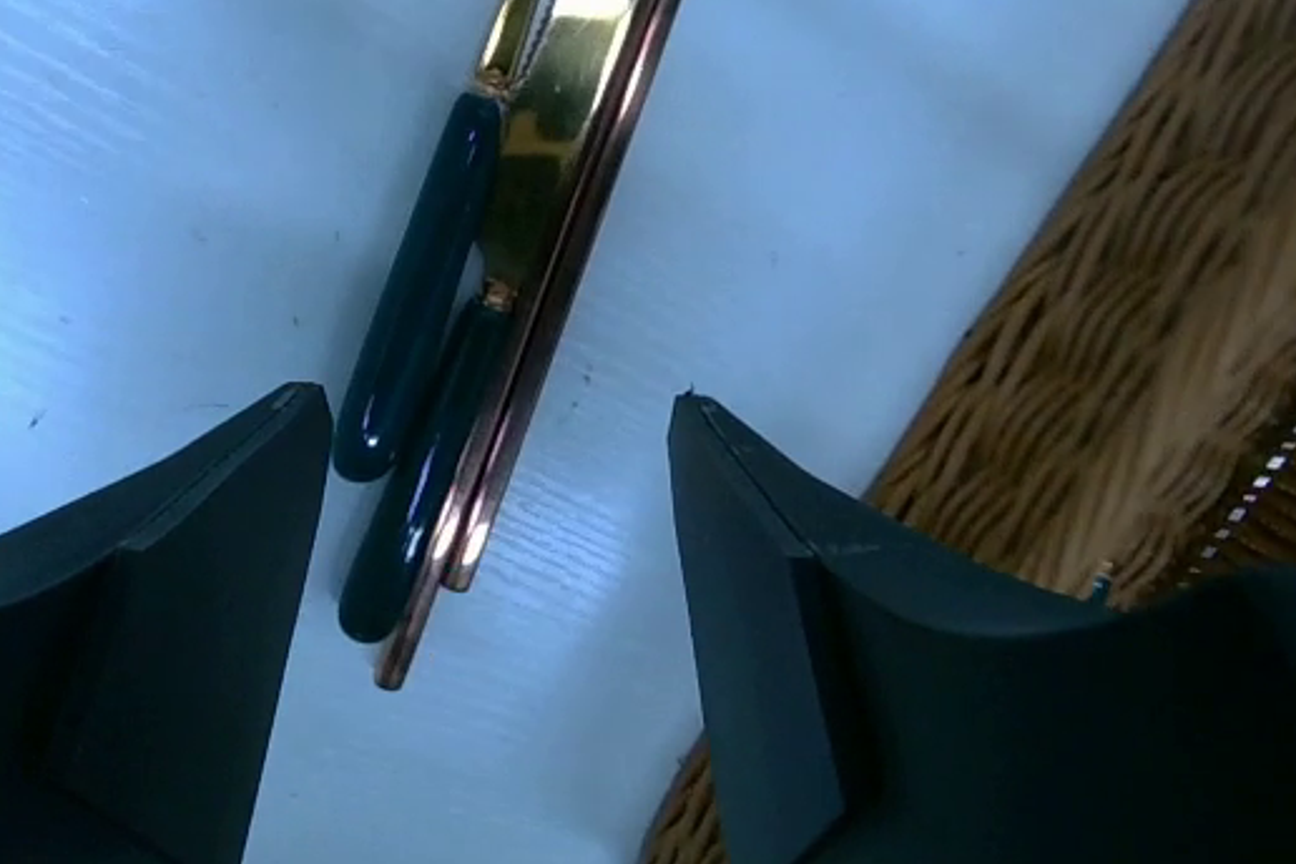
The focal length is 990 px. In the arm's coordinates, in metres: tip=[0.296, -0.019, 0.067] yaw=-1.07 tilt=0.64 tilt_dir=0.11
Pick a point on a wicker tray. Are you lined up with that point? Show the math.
Wicker tray: pixel (1123, 423)
Where the gripper would land if lowered straight down: (431, 311)
Gap right in the image ≈ 0.126 m
Gap up in the image ≈ -0.019 m
Image right, in the arm's axes = (cos(yaw), sin(yaw)) = (cos(-1.07), sin(-1.07)) = (0.480, -0.877)
Image up, in the arm's axes = (-sin(yaw), cos(yaw)) = (0.877, 0.480)
Move = gap right × image right + gap up × image up = 0.126 × (0.480, -0.877) + (-0.019) × (0.877, 0.480) = (0.044, -0.120) m
New position = tip + move = (0.296, -0.019) + (0.044, -0.120) = (0.340, -0.139) m
Distance to move = √(0.044² + (-0.120)²) = 0.128 m
Lined up (within 0.02 m)? 0.128 ≥ 0.02, so no
